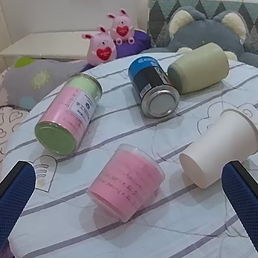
**Question:** is the surface at (123, 134) nearer to camera compared to the pink cup located at (127, 186)
**Answer:** no

**Question:** is the surface at (62, 17) nearer to camera compared to the surface at (153, 205)
**Answer:** no

**Question:** is the surface at (74, 11) nearer to camera compared to the surface at (206, 19)
**Answer:** no

**Question:** Need depth of the surface at (211, 129) from the camera. Use a full sentence.
**Answer:** Relative to the camera, the surface at (211, 129) sits at a depth of 25.8 cm.

**Question:** Check whether the distance from the camera to the surface at (134, 157) exceeds 50 cm.
**Answer:** no

